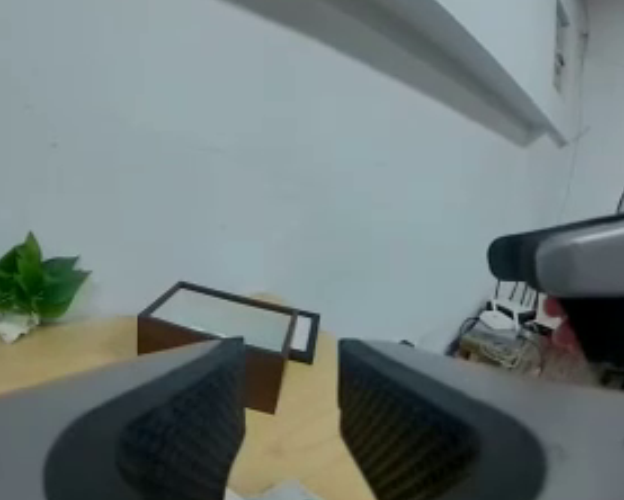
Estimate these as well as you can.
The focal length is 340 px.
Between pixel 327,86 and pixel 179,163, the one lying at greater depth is pixel 327,86.
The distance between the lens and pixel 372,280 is 108.6 cm.
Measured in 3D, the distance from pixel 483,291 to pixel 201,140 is 187.7 cm.
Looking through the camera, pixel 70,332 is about 49.0 cm away.
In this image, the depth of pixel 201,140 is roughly 57.1 cm.
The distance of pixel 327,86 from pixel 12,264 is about 70.0 cm.
